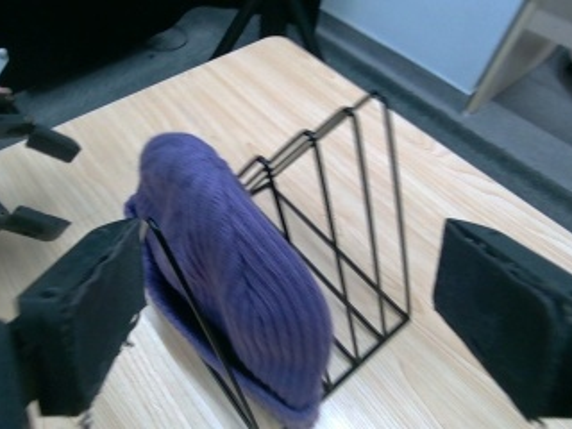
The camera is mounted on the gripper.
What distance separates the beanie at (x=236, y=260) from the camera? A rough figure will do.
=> 18 centimeters.
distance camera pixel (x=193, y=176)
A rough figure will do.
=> 18 centimeters.
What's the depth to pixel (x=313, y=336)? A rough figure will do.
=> 20 centimeters.
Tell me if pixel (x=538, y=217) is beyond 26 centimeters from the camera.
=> Yes.
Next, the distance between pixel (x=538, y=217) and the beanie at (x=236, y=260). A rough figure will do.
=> 37 centimeters.
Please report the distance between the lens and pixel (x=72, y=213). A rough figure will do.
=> 37 centimeters.
